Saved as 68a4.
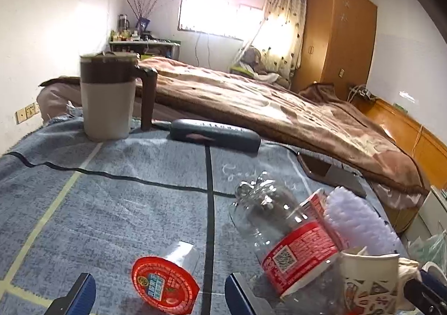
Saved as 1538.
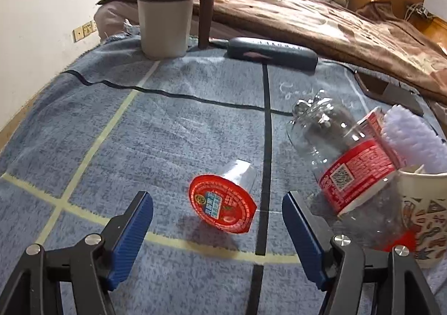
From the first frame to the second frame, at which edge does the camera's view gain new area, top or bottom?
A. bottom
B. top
A.

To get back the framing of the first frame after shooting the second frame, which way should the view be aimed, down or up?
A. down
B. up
B.

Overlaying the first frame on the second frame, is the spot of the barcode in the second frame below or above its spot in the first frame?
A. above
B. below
A.

